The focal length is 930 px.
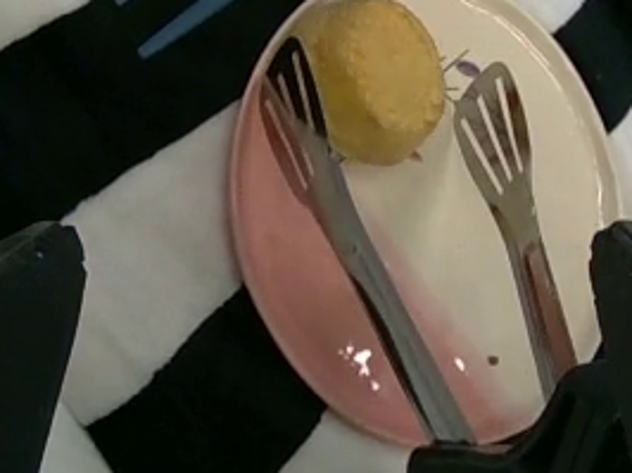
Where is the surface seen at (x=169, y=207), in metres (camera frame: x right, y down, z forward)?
(-0.053, -0.011, 0.347)

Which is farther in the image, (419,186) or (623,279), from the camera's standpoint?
(419,186)

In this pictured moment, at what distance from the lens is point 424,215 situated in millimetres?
400

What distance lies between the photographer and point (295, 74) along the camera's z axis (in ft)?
1.122

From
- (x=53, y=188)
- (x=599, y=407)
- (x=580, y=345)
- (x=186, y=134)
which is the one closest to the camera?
(x=599, y=407)

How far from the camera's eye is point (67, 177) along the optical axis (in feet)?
1.074

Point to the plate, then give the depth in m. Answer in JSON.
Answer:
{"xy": [426, 200], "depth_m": 0.401}

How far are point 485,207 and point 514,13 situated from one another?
0.318 ft

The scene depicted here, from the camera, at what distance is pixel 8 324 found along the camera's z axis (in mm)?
125

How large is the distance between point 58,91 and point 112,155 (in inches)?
1.16

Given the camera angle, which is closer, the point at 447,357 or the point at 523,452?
the point at 523,452

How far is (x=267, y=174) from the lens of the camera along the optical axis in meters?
0.362

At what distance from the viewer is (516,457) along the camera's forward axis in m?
0.227

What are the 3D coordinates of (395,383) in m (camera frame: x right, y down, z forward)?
(0.033, 0.059, 0.382)

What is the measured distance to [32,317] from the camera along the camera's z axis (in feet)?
0.439

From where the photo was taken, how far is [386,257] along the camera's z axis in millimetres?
388

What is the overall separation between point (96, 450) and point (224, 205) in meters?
0.097

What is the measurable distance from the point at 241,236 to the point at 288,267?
0.078 ft
